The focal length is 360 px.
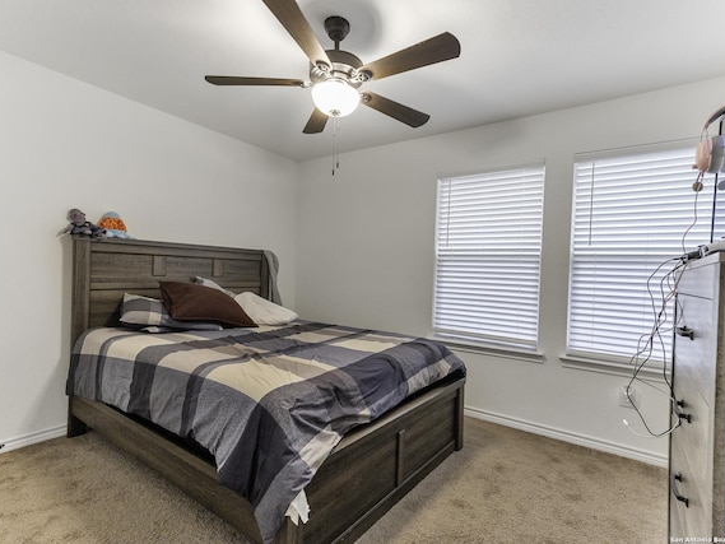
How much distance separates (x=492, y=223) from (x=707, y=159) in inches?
65.4

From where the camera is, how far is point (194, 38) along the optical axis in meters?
2.05

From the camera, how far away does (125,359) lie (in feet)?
6.83

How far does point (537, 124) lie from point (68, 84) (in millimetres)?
3440

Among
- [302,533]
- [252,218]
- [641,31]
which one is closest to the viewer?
[302,533]

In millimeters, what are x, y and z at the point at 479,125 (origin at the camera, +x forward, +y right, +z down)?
(3057, 1006, -1252)

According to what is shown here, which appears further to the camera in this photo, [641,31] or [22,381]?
[22,381]

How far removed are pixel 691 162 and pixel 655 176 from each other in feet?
0.62

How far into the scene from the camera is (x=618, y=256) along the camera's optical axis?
2.49 m

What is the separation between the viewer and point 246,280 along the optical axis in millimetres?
3675

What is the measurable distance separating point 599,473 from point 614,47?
2486 millimetres

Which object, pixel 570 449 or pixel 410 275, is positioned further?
pixel 410 275

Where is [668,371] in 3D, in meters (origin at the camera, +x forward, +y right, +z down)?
(2.34, 2.03, 0.66)

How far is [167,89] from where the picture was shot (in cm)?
269

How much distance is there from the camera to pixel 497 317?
3.00m

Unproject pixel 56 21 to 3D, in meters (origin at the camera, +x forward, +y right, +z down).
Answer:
(1.99, -1.64, -1.35)

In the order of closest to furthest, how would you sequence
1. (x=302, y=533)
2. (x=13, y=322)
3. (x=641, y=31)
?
(x=302, y=533) < (x=641, y=31) < (x=13, y=322)

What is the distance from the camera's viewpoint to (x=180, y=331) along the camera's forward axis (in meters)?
2.60

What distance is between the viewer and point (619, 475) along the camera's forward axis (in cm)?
216

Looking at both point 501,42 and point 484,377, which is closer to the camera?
point 501,42

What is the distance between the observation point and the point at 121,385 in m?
2.05

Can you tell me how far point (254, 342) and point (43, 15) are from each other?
2093 millimetres

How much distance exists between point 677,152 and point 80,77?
160 inches
